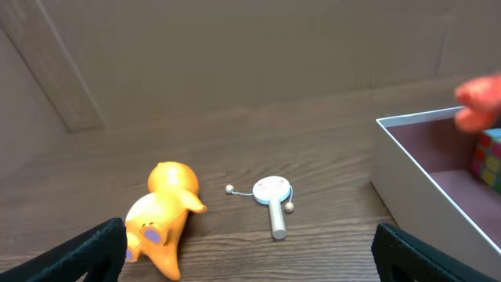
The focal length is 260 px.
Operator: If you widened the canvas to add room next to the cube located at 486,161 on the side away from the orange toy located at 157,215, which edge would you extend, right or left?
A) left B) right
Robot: B
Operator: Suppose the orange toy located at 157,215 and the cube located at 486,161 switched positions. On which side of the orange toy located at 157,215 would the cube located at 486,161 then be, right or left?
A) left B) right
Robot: A
